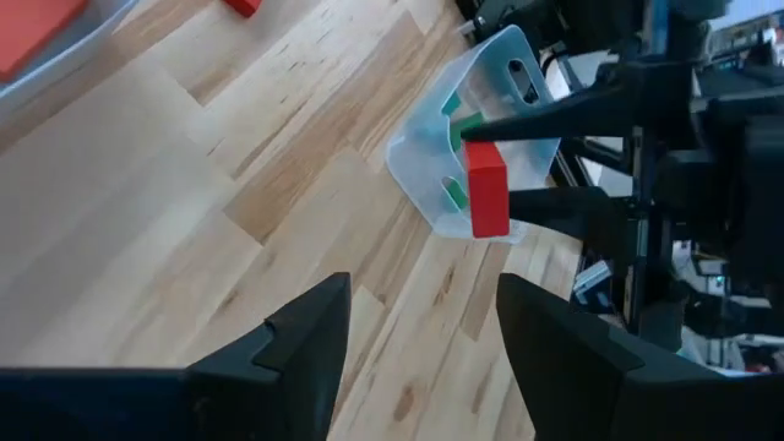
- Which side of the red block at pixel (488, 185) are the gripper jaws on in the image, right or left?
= left
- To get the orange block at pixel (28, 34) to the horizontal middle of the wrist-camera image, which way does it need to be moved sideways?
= right
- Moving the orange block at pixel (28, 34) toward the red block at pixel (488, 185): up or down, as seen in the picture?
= down
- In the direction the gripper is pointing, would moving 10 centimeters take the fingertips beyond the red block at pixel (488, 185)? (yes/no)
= Yes
